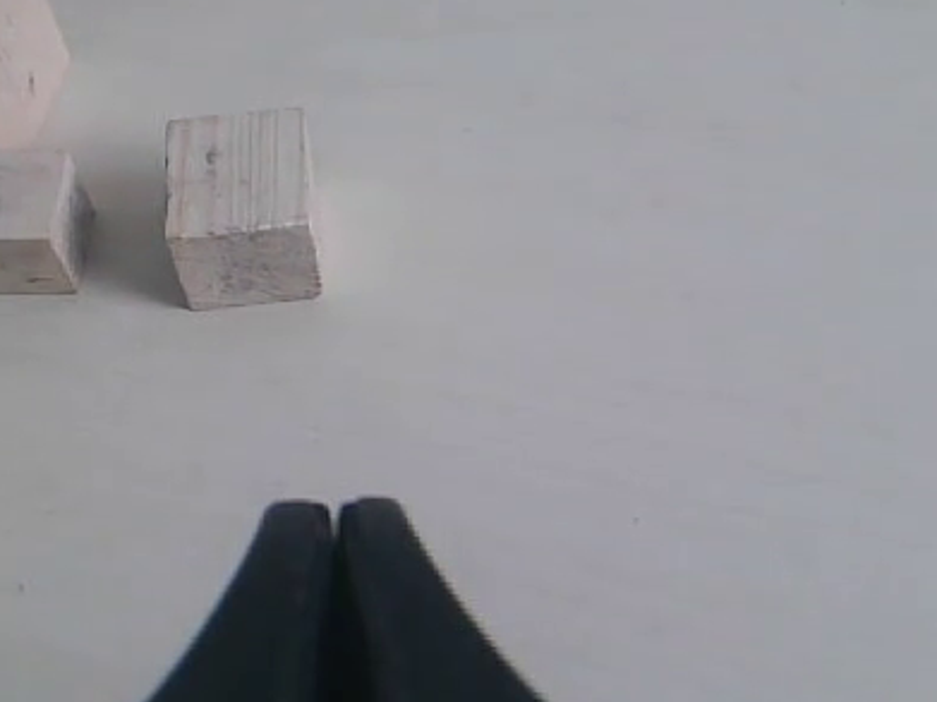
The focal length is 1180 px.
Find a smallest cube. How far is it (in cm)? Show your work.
Position in the image: (17, 221)
Opposite edges: (16, 149), (16, 293)
Size in the image = 293 - 149 = 144 px
True size ≈ 5.3 cm
Depth = focal length × true size / size in the image = 1180 × 5.3 / 144 = 43.4 cm
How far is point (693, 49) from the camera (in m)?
0.467
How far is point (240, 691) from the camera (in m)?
0.081
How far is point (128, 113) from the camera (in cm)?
48.2
